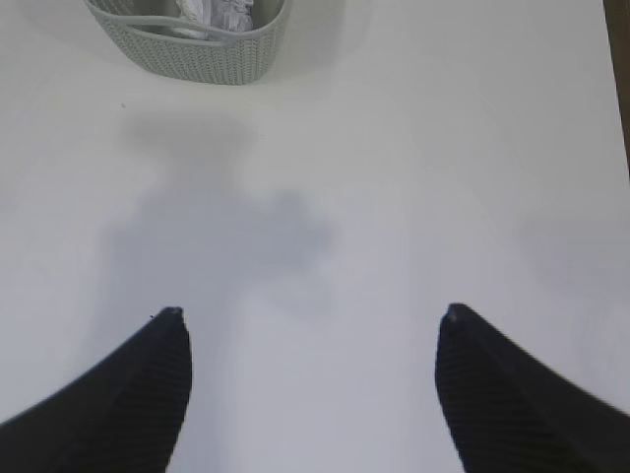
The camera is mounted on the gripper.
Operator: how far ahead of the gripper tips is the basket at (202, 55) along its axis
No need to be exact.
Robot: Looks like 29 cm.
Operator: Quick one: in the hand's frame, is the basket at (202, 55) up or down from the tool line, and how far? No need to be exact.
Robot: The gripper should go 3 cm up.
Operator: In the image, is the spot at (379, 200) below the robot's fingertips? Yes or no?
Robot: No.
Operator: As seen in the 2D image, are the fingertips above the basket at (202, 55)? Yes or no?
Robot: No.
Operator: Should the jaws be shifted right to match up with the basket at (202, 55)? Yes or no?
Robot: No
